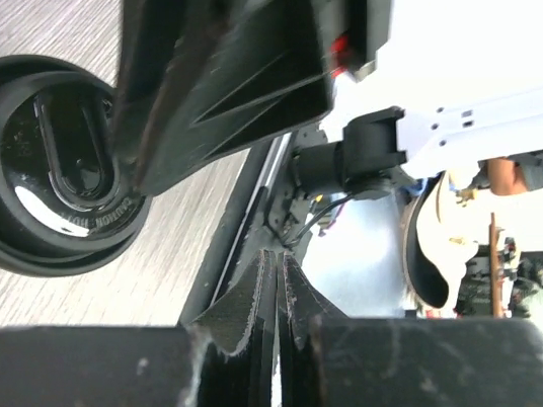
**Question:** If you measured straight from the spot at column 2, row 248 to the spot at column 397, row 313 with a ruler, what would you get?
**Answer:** About 75.4 centimeters.

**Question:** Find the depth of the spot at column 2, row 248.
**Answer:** About 13.9 centimeters.

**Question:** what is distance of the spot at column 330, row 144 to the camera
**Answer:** About 47.0 centimeters.

